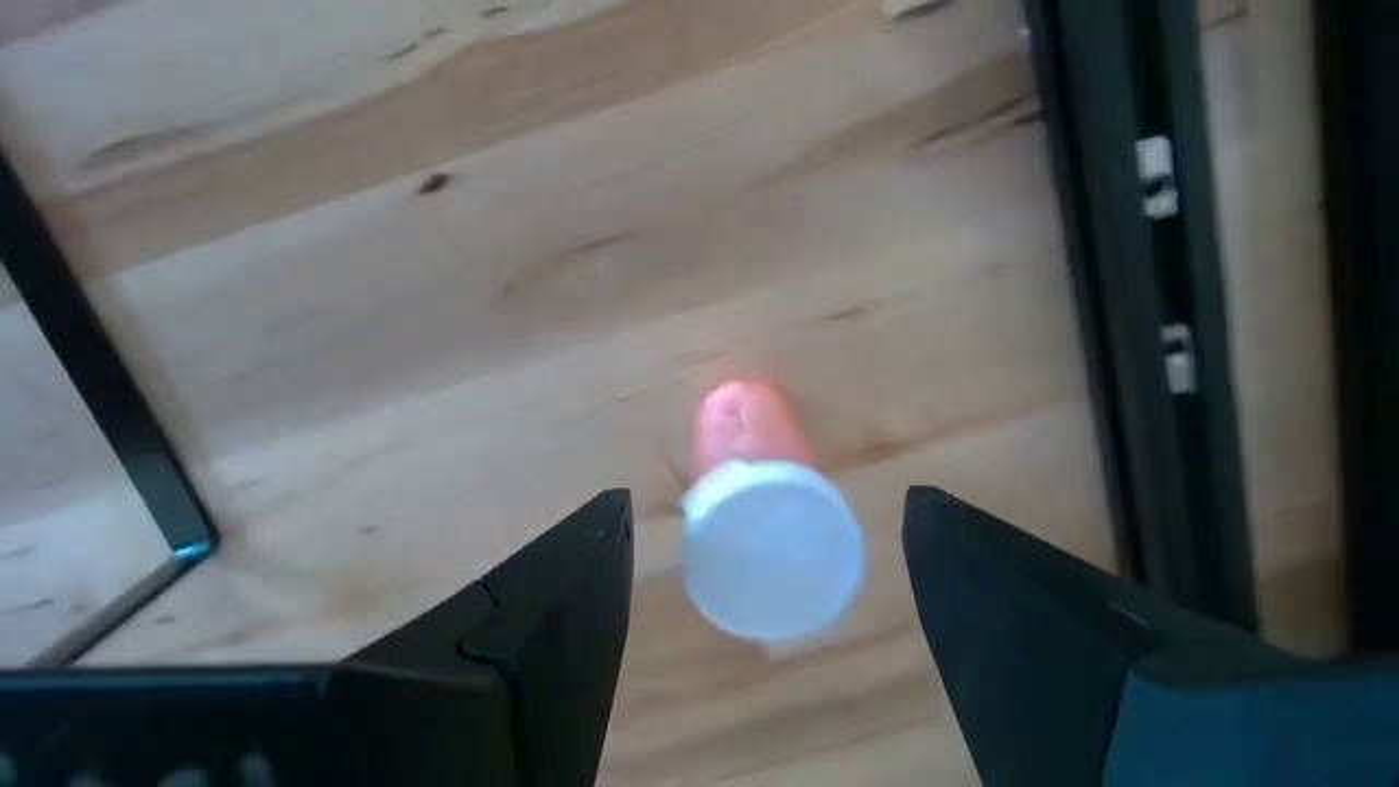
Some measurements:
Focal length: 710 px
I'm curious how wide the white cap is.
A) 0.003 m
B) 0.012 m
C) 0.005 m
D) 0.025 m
D
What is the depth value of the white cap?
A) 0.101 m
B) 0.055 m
A
